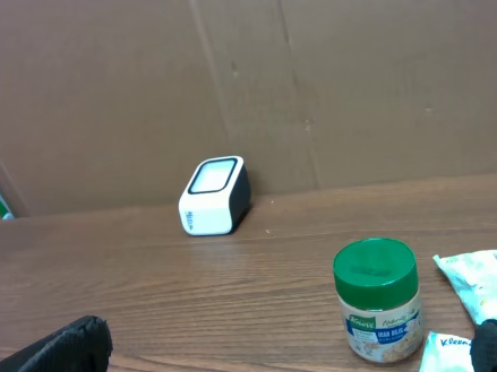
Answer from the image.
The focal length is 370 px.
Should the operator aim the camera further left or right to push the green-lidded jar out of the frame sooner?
Left
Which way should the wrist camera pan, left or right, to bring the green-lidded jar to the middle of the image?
Right
